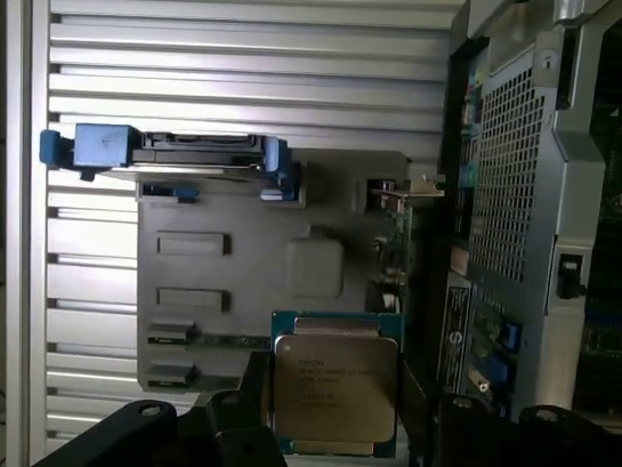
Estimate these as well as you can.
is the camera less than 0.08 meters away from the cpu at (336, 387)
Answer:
Nope
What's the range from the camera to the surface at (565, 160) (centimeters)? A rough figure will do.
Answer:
19 centimeters
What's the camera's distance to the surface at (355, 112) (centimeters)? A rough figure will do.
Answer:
36 centimeters
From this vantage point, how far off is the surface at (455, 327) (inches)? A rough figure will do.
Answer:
14 inches
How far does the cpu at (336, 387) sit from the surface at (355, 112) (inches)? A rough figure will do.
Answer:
10 inches
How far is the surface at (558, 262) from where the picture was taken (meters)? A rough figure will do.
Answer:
0.20 meters
